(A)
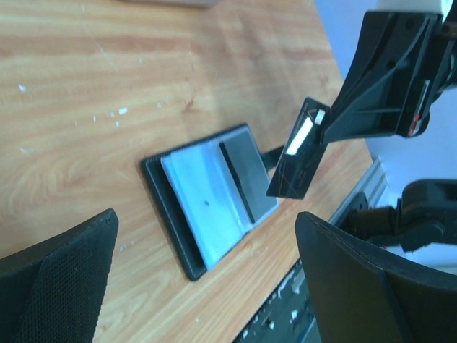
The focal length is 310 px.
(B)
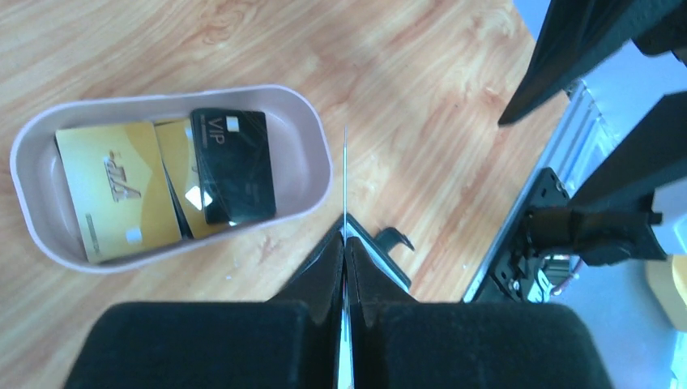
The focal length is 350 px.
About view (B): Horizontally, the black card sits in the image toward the left.
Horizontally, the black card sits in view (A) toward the right.
